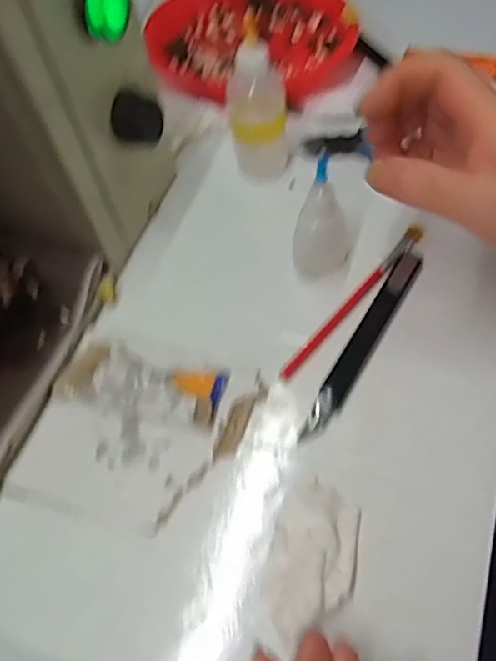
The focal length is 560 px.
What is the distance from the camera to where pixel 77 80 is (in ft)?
0.97

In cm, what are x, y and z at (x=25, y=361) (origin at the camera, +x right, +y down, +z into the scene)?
(-12.6, 1.8, 33.1)

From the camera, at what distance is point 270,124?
387 millimetres

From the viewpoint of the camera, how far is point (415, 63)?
0.874ft

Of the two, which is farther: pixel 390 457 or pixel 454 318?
pixel 454 318

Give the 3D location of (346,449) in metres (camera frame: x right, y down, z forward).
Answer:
(0.055, 0.066, 0.305)

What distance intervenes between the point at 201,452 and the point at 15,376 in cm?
11.4

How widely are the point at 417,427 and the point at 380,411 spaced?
2.2 cm

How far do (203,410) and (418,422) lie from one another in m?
0.12

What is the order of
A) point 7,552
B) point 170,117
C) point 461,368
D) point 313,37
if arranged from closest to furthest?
point 7,552 → point 461,368 → point 170,117 → point 313,37

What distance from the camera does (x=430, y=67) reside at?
10.46 inches

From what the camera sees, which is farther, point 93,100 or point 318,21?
point 318,21

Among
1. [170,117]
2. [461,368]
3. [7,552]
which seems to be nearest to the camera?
[7,552]

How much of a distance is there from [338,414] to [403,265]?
4.45 inches

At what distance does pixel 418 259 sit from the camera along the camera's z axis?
0.36m

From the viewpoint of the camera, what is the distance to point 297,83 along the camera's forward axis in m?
0.47

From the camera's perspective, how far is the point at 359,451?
30.5cm

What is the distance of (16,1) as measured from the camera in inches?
9.74

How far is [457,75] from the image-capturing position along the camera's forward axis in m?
0.26

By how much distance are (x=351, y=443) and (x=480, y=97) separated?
186mm

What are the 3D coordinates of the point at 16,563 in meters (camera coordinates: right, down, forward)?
(-0.120, 0.122, 0.299)

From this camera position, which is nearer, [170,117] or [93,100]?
[93,100]

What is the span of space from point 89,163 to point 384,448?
0.741 ft
